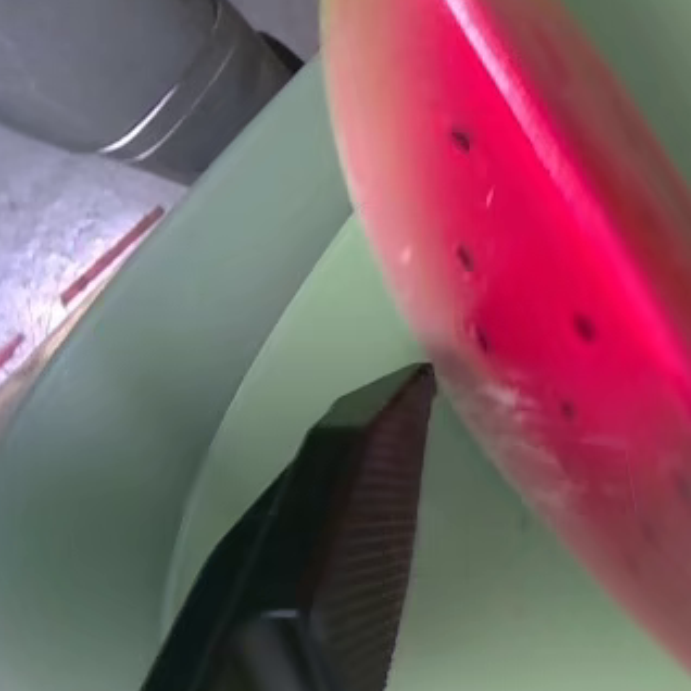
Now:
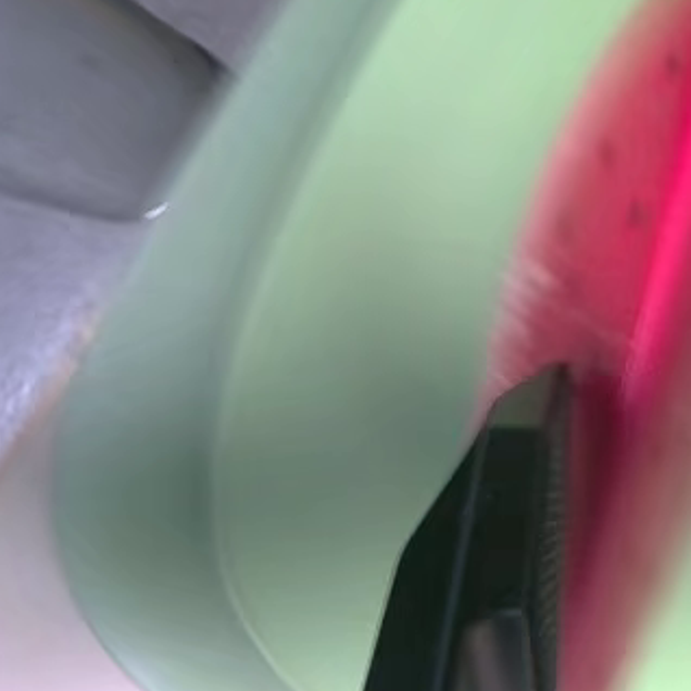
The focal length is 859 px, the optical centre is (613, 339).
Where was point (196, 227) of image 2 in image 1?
[186, 231]
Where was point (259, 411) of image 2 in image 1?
[222, 467]
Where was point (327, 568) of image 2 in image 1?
hidden
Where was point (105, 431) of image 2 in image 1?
[22, 458]
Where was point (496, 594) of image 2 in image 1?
on the gripper
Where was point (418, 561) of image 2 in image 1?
on the gripper
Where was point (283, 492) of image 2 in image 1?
hidden
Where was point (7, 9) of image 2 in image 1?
out of view
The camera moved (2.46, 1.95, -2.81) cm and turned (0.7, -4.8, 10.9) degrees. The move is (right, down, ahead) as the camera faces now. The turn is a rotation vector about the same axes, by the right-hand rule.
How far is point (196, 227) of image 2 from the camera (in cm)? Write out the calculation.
Same point in image 1: (186, 231)
Lens distortion: small
Corrected for the turn = (186, 231) rotated by (-0.7, 4.8, -10.9) degrees = (261, 318)
Parallax in y = 318 - 227 = 91 px
Pixels from centre = 318 - 339 = -21 px
Depth = (focal length * move down - pixels from centre * move ahead) / parallax = (859 * 1.95 - (-21) * (-2.81)) / 91 = (1675.05 - 59.01) / 91 = 1616.04 / 91 = 17.8 cm
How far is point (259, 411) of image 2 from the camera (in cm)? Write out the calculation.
Same point in image 1: (222, 467)
Lens distortion: small
Corrected for the turn = (222, 467) rotated by (-0.7, 4.8, -10.9) degrees = (336, 536)
Parallax in y = 536 - 411 = 125 px
Pixels from centre = 536 - 339 = 197 px
Depth = (focal length * move down - pixels from centre * move ahead) / parallax = (859 * 1.95 - 197 * (-2.81)) / 125 = (1675.05 - (-553.57)) / 125 = 2228.62 / 125 = 17.8 cm
